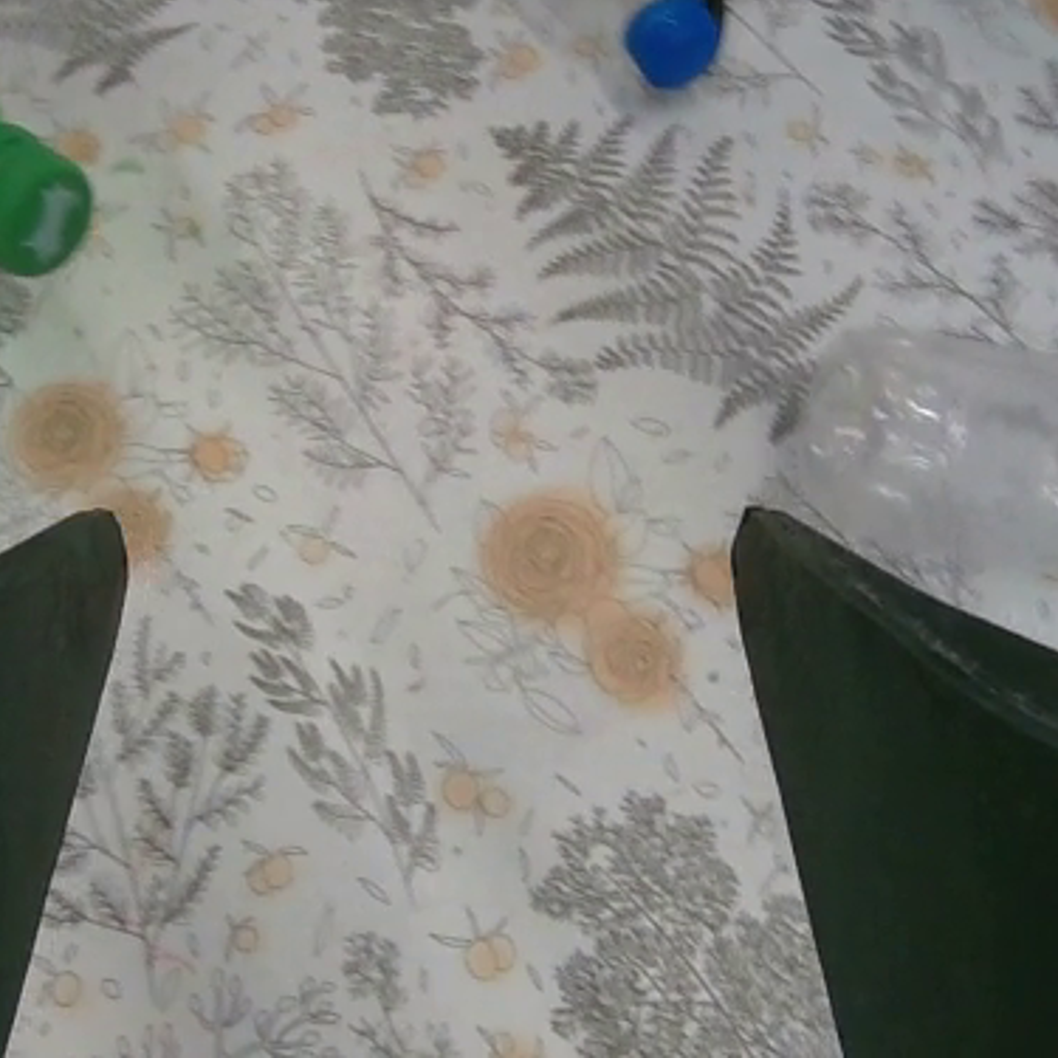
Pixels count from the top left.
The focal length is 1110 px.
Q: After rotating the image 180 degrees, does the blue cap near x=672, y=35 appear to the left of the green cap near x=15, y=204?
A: yes
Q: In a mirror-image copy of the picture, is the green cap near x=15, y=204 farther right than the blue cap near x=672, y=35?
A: yes
